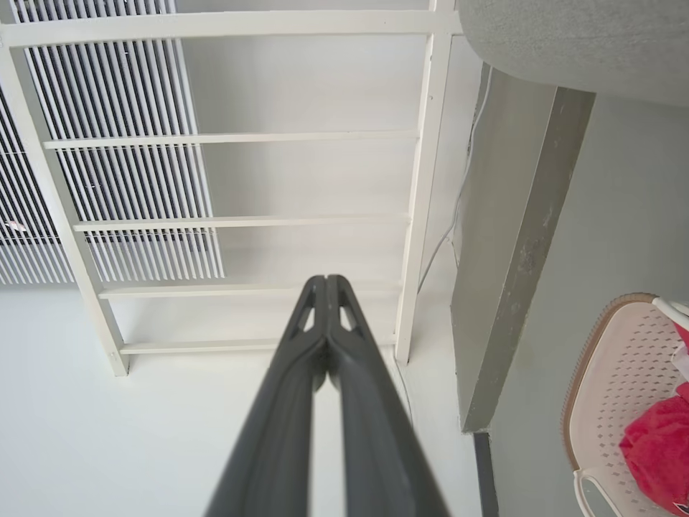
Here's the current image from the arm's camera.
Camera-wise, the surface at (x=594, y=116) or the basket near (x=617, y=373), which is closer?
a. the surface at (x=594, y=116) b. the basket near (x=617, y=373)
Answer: b
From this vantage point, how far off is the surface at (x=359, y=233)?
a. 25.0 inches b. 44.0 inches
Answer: b
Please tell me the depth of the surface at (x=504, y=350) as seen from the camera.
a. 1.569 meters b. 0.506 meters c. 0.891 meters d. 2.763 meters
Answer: c
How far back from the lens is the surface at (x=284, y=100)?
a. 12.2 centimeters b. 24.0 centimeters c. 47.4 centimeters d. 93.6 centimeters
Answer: d
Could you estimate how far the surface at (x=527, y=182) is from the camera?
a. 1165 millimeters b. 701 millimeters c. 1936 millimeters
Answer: b
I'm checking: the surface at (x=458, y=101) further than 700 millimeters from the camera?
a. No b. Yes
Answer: b
